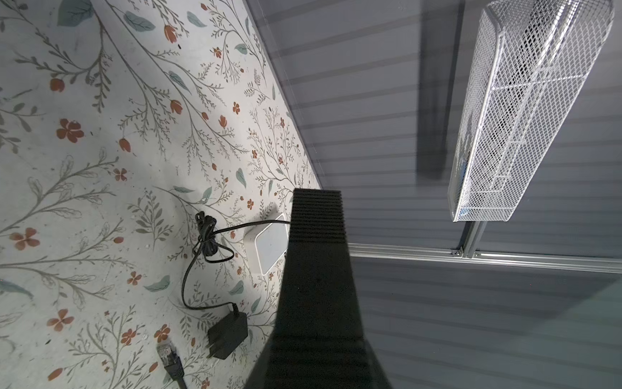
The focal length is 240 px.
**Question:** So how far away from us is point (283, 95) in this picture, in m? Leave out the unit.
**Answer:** 0.522

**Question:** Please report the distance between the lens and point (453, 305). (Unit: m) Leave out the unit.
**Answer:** 0.808

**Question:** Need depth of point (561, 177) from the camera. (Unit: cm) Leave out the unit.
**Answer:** 55.4

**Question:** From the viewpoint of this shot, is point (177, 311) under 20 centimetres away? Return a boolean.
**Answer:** False

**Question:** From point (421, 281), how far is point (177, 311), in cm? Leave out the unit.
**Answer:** 85.5

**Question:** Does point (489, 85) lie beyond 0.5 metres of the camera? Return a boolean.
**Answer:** False

